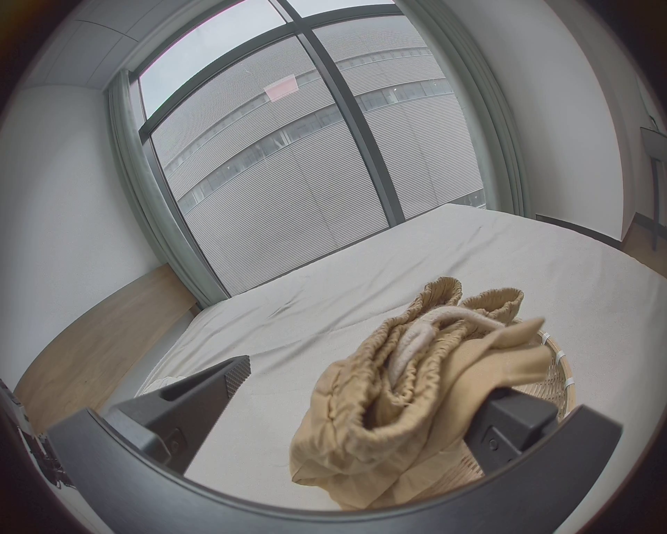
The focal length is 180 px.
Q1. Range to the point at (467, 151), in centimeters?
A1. 89.2 cm

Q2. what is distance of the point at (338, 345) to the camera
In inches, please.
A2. 15.9 in

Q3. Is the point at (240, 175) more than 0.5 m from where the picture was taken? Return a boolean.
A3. true

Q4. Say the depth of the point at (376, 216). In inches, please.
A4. 45.0 in

